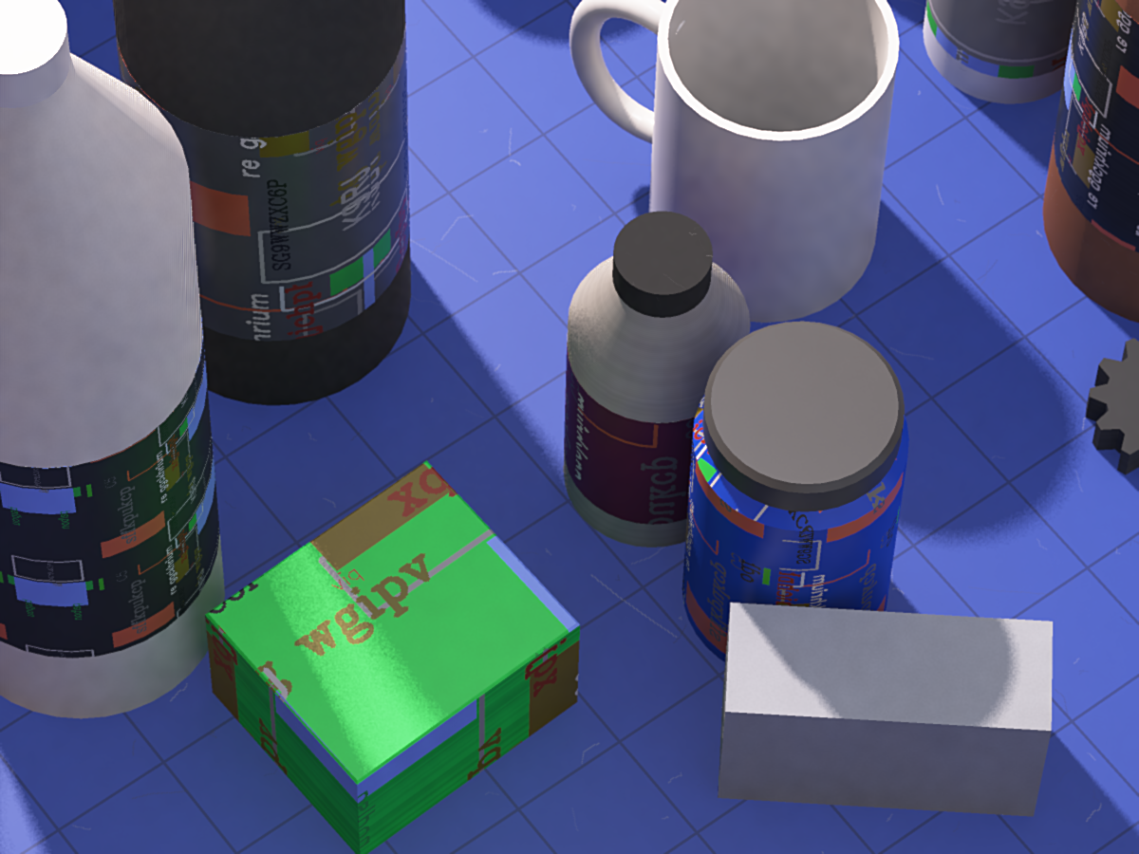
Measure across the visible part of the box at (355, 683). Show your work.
Actual size: about 10.1 cm
Edges: (264, 750), (522, 563)
Size in the image = sqrt((522 - 264)^2 + (750 - 563)^2) = 319 px
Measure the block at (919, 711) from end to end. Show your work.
Actual size: about 9.9 cm
Edges: (722, 700), (1051, 719)
Size in the image = sqrt((1051 - 722)^2 + (719 - 700)^2) = 330 px
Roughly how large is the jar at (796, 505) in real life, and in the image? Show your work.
Actual size: about 8.9 cm
Edges: (789, 605), (809, 322)
Size in the image = sqrt((809 - 789)^2 + (605 - 322)^2) = 284 px
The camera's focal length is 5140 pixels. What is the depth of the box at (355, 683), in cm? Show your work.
Depth = focal length * actual size / size in the image = 5140 * 10.1 / 319 = 162.7 cm
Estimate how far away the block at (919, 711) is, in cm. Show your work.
Depth = focal length * actual size / size in the image = 5140 * 9.9 / 330 = 154.2 cm
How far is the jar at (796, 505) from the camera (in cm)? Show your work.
Depth = focal length * actual size / size in the image = 5140 * 8.9 / 284 = 161.1 cm
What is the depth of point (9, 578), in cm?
153.8
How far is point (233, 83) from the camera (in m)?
1.51
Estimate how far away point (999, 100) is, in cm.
173.4
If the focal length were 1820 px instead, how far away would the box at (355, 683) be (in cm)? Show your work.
Depth = focal length * actual size / size in the image = 1820 * 10.1 / 319 = 57.6 cm
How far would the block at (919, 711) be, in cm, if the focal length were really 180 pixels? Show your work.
Depth = focal length * actual size / size in the image = 180 * 9.9 / 330 = 5.4 cm
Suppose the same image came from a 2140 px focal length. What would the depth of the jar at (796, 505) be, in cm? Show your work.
Depth = focal length * actual size / size in the image = 2140 * 8.9 / 284 = 67.1 cm
